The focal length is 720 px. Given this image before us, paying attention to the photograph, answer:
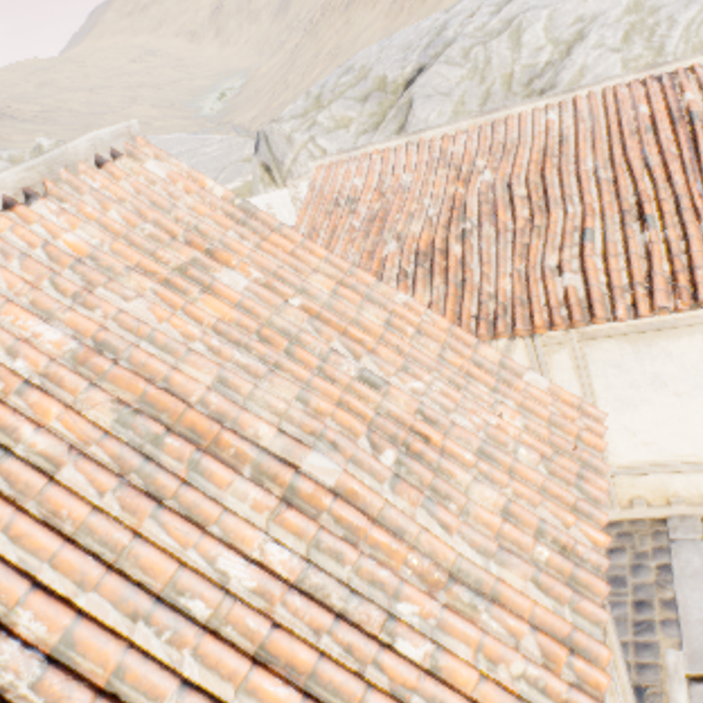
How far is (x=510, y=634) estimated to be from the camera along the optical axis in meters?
3.63

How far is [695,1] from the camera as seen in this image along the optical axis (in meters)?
20.2

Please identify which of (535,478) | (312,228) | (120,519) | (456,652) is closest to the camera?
(120,519)

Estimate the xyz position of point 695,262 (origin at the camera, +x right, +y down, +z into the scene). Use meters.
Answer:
(3.18, -0.86, 6.60)

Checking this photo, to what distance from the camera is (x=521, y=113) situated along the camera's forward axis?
9.59 metres

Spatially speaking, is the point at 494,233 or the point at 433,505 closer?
the point at 433,505

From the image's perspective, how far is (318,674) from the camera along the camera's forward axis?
3039 mm

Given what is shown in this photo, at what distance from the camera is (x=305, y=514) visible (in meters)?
3.56

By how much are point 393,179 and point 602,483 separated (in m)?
5.97

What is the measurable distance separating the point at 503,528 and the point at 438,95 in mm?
16264

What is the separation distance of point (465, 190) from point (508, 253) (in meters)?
1.52

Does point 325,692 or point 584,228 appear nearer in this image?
point 325,692

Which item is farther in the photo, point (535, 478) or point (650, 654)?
point (650, 654)

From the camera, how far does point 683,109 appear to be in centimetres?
827

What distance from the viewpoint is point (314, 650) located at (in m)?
3.07

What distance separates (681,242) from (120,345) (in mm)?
5497

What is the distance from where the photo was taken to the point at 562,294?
23.3 feet

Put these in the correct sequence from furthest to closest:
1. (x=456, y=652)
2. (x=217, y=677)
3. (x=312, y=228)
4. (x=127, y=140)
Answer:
(x=312, y=228) → (x=127, y=140) → (x=456, y=652) → (x=217, y=677)

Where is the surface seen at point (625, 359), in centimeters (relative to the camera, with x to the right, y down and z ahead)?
(295, 3, 783)

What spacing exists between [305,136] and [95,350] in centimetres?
1710

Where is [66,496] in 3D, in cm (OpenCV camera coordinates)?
(-117, 57, 307)

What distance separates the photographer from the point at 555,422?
5.16 metres

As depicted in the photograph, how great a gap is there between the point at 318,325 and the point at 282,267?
61 centimetres
